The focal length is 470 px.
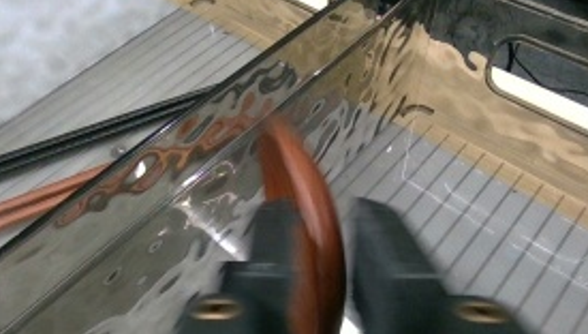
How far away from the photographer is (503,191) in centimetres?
22.3

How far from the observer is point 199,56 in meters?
0.293

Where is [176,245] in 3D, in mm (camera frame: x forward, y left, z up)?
(183, 47, -31)

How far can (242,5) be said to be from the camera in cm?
30.5

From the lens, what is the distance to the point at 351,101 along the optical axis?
206mm

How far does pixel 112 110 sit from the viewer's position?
0.269 meters

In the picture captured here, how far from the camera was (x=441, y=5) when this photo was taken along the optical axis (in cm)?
21.3

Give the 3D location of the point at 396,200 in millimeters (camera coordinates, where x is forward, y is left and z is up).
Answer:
(223, -49, -16)

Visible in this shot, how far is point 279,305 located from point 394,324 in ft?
0.058

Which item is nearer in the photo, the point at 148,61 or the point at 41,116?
the point at 41,116

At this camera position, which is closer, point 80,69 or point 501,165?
point 501,165

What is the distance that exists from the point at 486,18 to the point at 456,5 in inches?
0.55

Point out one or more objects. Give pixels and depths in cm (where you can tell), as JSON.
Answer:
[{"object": "brown wooden spoon", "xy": [300, 174]}, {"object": "bin", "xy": [569, 191], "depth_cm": 21.8}]

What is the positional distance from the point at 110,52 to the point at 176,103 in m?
0.074

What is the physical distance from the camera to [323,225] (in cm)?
9.0

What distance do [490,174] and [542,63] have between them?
5.6 centimetres

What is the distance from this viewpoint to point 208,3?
1.073ft
